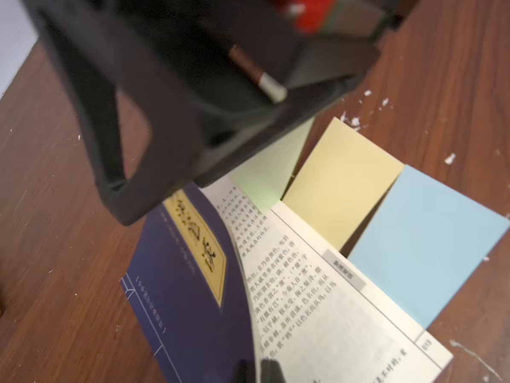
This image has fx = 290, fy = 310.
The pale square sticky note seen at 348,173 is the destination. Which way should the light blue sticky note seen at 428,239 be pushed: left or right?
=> left
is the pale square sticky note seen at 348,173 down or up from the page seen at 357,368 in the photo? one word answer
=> up
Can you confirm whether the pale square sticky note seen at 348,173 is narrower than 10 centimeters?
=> yes
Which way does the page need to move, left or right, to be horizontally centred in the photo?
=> left
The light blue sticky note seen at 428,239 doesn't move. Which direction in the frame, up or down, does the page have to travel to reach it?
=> up
